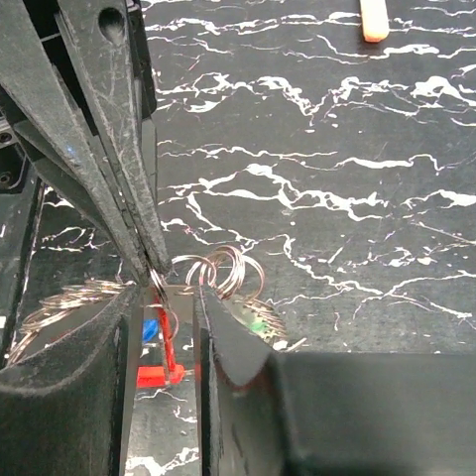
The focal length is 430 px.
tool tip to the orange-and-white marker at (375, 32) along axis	35 cm.
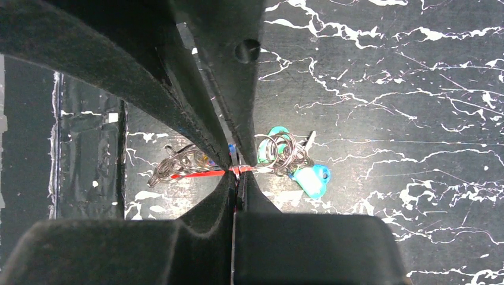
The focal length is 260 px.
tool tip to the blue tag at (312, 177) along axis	7 cm.
